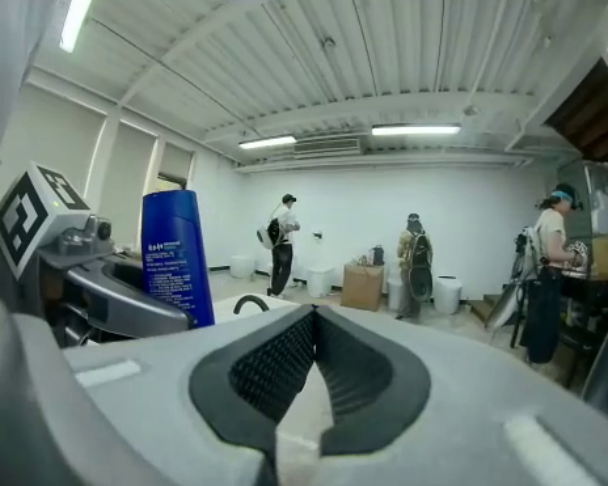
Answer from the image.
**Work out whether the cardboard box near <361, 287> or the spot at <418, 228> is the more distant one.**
the cardboard box near <361, 287>

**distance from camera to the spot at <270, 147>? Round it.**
about 3.9 meters

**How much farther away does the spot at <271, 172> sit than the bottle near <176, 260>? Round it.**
about 4.4 meters

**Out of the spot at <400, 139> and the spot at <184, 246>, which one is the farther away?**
the spot at <400, 139>

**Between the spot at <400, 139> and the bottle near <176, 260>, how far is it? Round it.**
about 3.8 meters

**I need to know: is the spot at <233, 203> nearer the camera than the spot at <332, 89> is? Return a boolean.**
false

